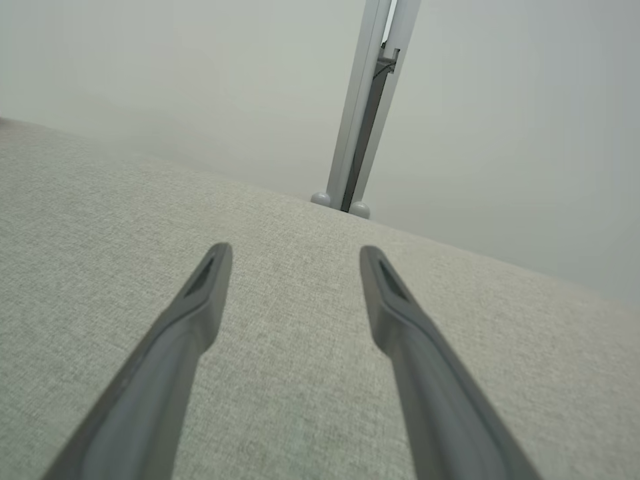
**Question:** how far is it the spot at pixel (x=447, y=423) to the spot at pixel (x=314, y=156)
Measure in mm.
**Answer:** ~579 millimetres

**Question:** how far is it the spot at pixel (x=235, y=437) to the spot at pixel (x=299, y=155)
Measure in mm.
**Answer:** ~540 millimetres

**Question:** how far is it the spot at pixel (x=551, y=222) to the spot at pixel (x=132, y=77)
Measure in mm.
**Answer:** ~818 millimetres

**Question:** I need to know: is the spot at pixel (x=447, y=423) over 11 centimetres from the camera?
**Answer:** No.

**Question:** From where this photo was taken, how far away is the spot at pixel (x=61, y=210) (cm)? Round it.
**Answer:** Maybe 23 centimetres.

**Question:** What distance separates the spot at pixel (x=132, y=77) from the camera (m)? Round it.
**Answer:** Maybe 0.62 metres.

